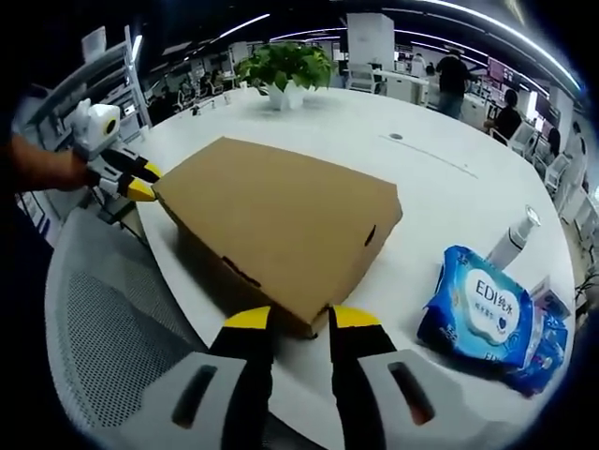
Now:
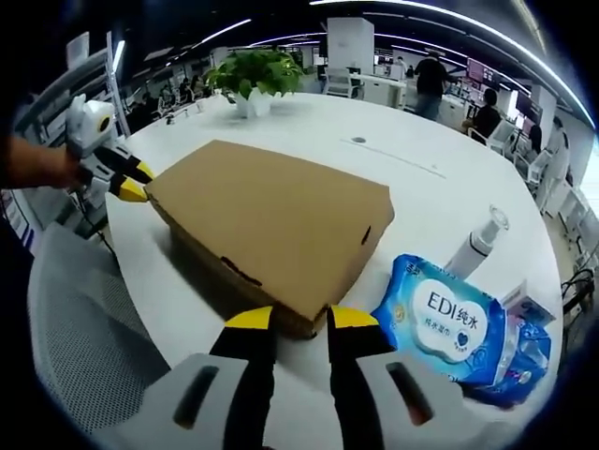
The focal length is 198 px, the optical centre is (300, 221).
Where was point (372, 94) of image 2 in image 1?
[394, 90]
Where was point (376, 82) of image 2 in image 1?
[399, 78]
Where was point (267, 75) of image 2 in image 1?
[299, 68]
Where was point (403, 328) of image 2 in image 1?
[458, 311]
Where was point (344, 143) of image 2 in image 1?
[382, 139]
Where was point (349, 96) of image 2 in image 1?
[372, 91]
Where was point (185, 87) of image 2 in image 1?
[205, 81]
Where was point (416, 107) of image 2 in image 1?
[438, 105]
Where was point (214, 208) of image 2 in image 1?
[287, 193]
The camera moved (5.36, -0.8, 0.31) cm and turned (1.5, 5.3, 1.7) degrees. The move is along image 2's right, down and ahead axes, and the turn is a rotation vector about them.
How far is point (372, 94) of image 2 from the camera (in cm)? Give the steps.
Match in image 1: (394, 90)
Lens distortion: too large to triangulate
Depth by eye ≈ 243.7 cm
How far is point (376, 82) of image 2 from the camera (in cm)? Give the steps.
Match in image 1: (399, 78)
Lens distortion: too large to triangulate
Depth by eye ≈ 226.3 cm
